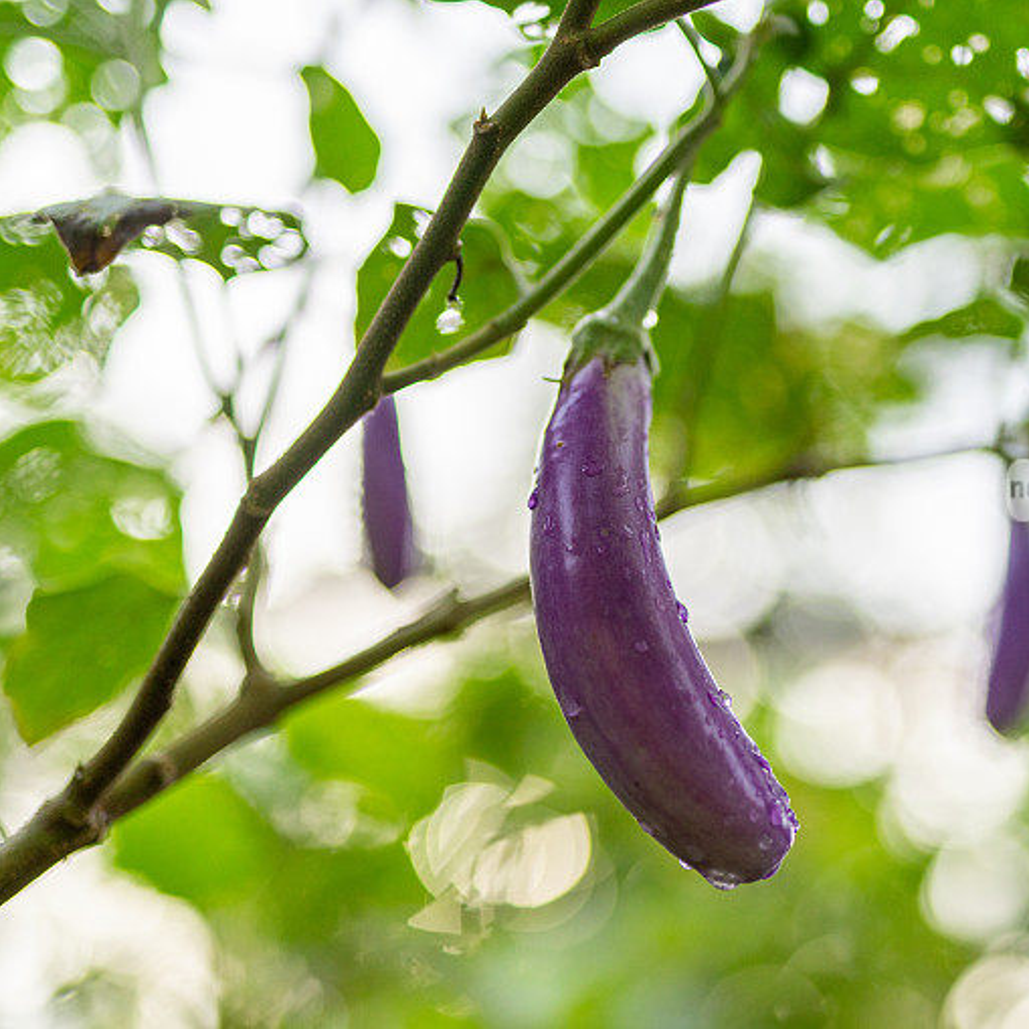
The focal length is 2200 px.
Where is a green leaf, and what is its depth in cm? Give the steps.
Location: (176, 233)
Opposite edges: (33, 217), (306, 243)
Size in the image = √((306 − 33)² + (243 − 217)²) = 274 px
Real size ≈ 9.1 cm
Depth = focal length × real size / size in the image = 2200 × 9.1 / 274 = 73.1 cm
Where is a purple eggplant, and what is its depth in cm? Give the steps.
Location: (639, 641)
Opposite edges: (571, 362), (720, 888)
Size in the image = √((720 − 571)² + (888 − 362)²) = 547 px
Real size ≈ 14.8 cm
Depth = focal length × real size / size in the image = 2200 × 14.8 / 547 = 59.5 cm
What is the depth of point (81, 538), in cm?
107.4
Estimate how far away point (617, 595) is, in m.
0.60
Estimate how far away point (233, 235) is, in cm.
73.4
